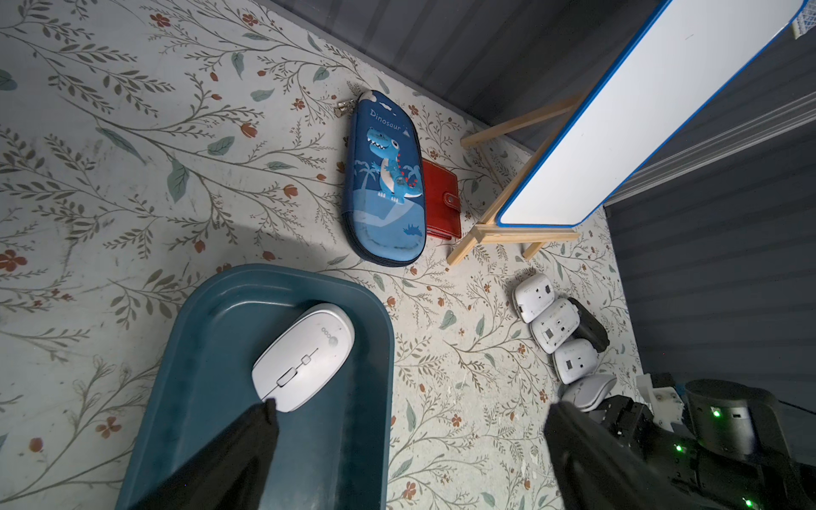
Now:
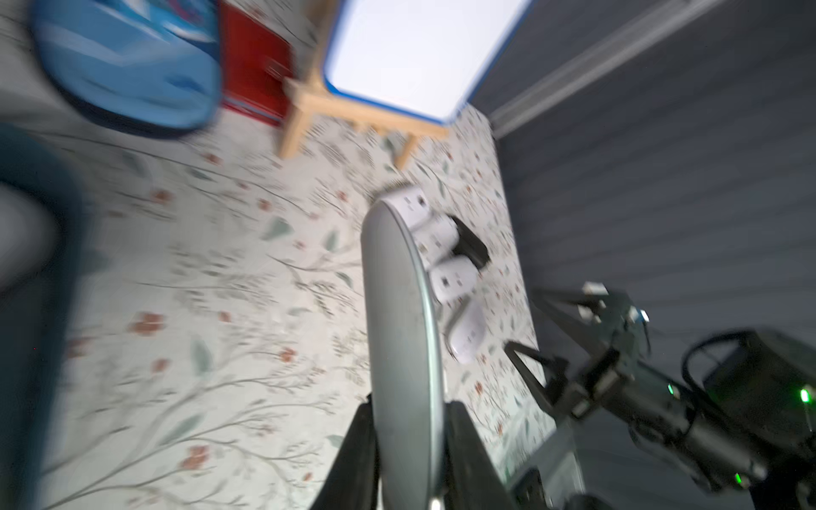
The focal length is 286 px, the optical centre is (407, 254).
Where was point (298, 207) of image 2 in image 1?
[460, 300]
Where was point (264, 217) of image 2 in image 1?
[441, 311]
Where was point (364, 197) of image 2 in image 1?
[501, 287]
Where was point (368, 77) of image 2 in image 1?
[526, 213]
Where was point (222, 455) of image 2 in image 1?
[422, 492]
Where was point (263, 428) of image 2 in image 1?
[443, 477]
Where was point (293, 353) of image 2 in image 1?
[460, 420]
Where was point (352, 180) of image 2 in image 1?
[493, 274]
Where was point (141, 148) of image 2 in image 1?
[382, 270]
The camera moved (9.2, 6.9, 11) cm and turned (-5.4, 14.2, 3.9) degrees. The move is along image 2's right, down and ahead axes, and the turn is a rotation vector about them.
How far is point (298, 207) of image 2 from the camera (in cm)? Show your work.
Same point in image 1: (460, 300)
Lens distortion: small
Corrected for the turn = (460, 300) rotated by (5.4, -14.2, -3.9) degrees = (390, 271)
Shift in x = 390 − 298 = 92 px
Pixels from centre = 390 − 407 = -17 px
Depth = (focal length × move right − pixels from centre × move ahead) / shift = (286 × 9.2 − (-17) × 11) / 92 = (2631.2 − (-187)) / 92 = 2818.2 / 92 = 30.6 cm
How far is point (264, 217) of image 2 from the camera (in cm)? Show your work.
Same point in image 1: (441, 311)
Lens distortion: small
Corrected for the turn = (441, 311) rotated by (5.4, -14.2, -3.9) degrees = (373, 283)
Shift in x = 373 − 264 = 109 px
Pixels from centre = 373 − 407 = -34 px
Depth = (focal length × move right − pixels from centre × move ahead) / shift = (286 × 9.2 − (-34) × 11) / 109 = (2631.2 − (-374)) / 109 = 3005.2 / 109 = 27.6 cm
